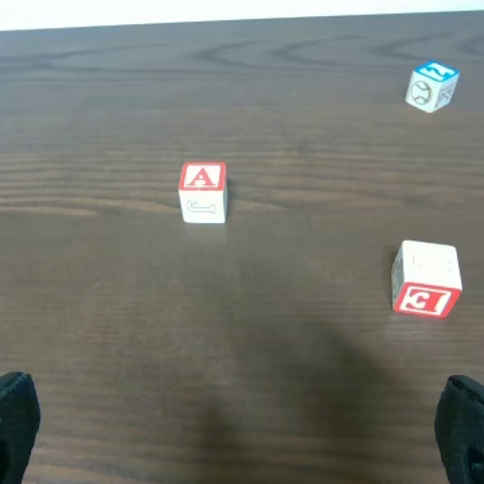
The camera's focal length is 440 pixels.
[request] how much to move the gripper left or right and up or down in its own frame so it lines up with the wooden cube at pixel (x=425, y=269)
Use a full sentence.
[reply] Aligning the claw with the wooden cube at pixel (x=425, y=269) in the tool frame takes 10.5 centimetres right and 4.6 centimetres down.
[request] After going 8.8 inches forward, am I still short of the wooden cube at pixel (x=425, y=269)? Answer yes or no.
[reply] No
